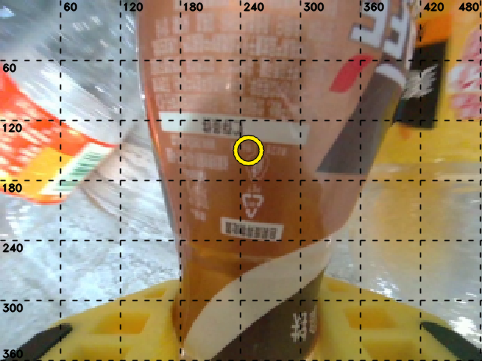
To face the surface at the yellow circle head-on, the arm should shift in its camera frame up.
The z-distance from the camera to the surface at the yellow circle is five centimetres.
